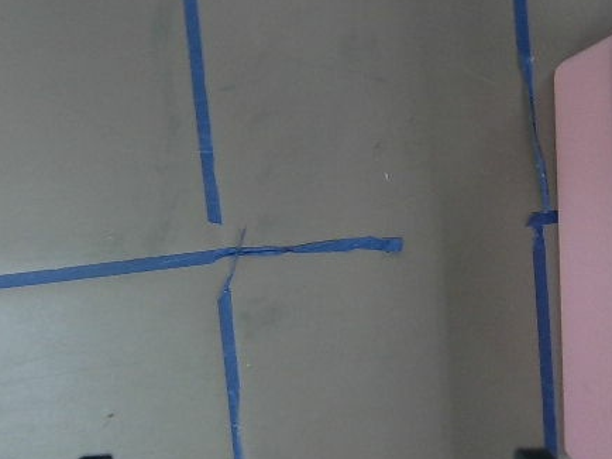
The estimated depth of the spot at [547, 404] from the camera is five hundred eight millimetres.
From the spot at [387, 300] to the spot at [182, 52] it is two hundred thirty-three millimetres.
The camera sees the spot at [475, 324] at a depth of four hundred ninety-eight millimetres.
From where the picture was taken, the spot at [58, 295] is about four hundred sixty-five millimetres away.
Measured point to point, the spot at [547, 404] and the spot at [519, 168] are one hundred seventy-nine millimetres apart.
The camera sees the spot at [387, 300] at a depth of four hundred ninety millimetres.
